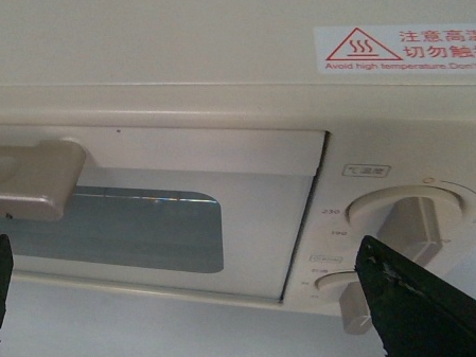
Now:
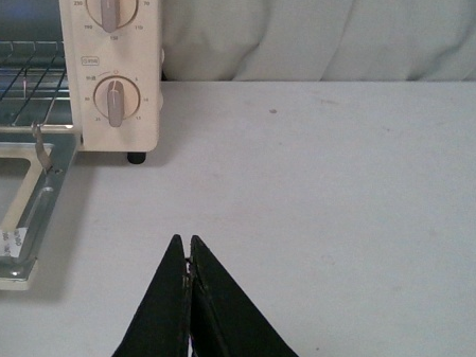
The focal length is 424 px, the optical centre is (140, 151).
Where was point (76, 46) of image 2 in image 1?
[308, 246]
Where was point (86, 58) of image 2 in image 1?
[319, 256]
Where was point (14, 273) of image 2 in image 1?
out of view
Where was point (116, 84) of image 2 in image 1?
hidden
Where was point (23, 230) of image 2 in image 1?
out of view
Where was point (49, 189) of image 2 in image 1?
out of view
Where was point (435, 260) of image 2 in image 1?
out of view
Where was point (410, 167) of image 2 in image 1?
out of view
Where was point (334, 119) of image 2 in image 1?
out of view
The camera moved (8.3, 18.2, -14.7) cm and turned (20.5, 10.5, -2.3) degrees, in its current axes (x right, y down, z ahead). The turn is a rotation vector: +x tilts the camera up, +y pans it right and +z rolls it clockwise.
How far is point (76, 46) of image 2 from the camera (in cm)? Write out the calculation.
In image 1: (308, 246)
Lens distortion: small
With the camera's turn undone = (308, 246) rotated by (-20.5, -10.5, 2.3) degrees = (234, 423)
Shift in y = 423 - 46 = 377 px
Pixels from centre = 423 - 151 = 272 px
Depth = (focal length * move down - pixels from centre * move ahead) / shift = (424 * 18.2 - 272 * (-14.7)) / 377 = (7716.8 - (-3998.4)) / 377 = 11715.2 / 377 = 31.1 cm
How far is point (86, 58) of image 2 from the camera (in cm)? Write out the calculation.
In image 1: (319, 256)
Lens distortion: small
With the camera's turn undone = (319, 256) rotated by (-20.5, -10.5, 2.3) degrees = (247, 435)
Shift in y = 435 - 58 = 377 px
Pixels from centre = 435 - 151 = 284 px
Depth = (focal length * move down - pixels from centre * move ahead) / shift = (424 * 18.2 - 284 * (-14.7)) / 377 = (7716.8 - (-4174.8)) / 377 = 11891.6 / 377 = 31.5 cm
